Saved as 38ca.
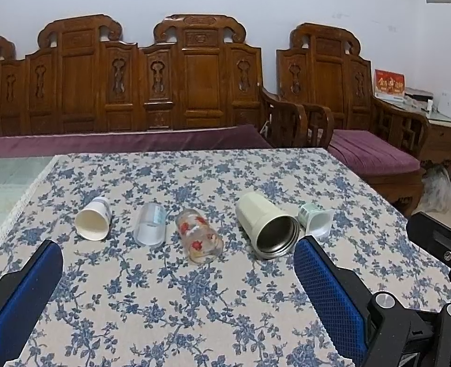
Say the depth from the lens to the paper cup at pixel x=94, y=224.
52 cm
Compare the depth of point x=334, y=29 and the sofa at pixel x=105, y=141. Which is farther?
point x=334, y=29
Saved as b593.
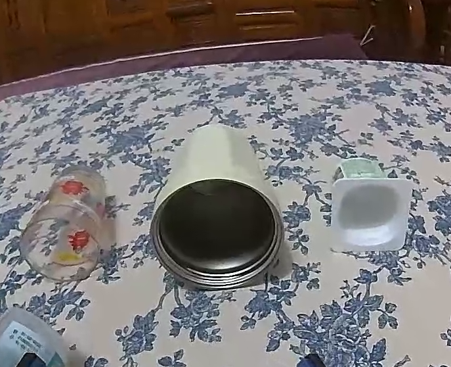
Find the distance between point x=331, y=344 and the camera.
24 cm
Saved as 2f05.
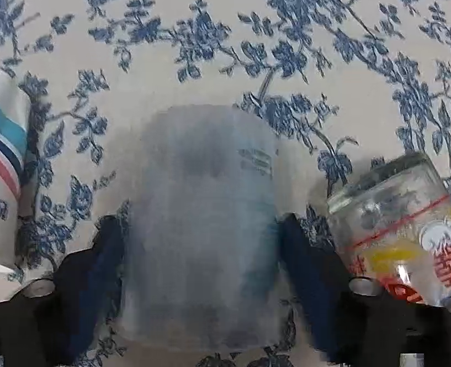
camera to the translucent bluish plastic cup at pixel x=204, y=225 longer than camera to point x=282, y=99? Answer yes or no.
no
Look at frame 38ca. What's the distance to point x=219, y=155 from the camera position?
96 cm
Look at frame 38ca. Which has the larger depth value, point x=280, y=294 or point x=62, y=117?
point x=62, y=117
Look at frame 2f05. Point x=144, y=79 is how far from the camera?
18 cm
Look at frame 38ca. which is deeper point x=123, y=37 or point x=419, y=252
point x=123, y=37
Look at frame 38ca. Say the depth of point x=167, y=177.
80 cm
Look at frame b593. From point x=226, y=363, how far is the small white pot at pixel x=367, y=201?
16 cm
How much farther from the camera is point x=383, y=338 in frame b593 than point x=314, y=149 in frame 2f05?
7 cm
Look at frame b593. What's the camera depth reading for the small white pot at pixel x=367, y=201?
29 cm
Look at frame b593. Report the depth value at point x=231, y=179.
25 cm
